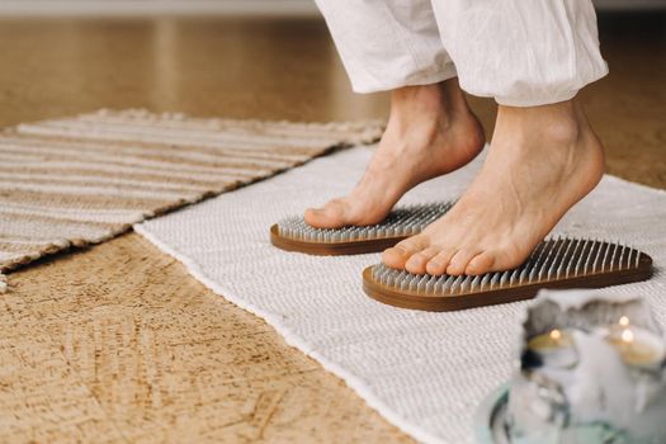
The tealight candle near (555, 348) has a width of 1.4 in.
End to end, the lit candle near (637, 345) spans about 1.6 in.
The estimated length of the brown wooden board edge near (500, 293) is 10.1 in.
